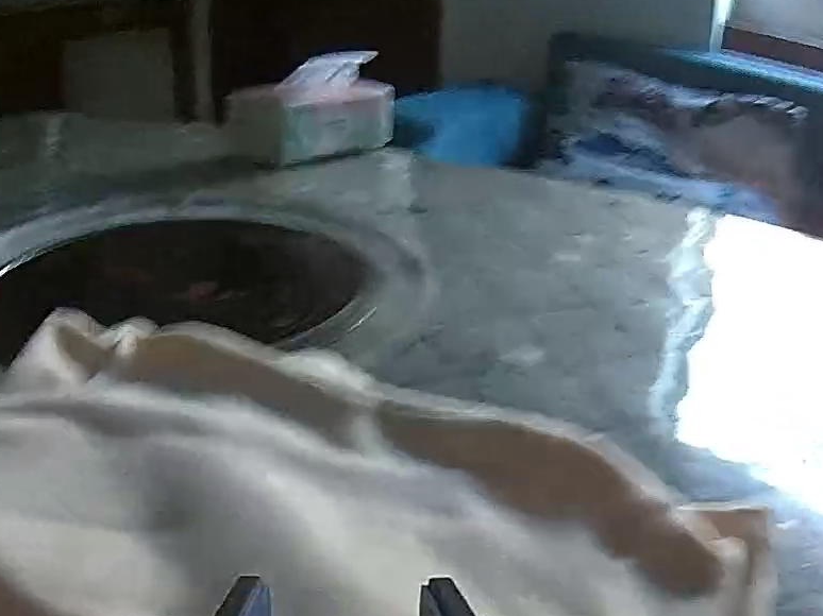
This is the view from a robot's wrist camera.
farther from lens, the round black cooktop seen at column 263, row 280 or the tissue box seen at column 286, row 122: the tissue box
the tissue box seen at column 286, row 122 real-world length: 15.2 cm
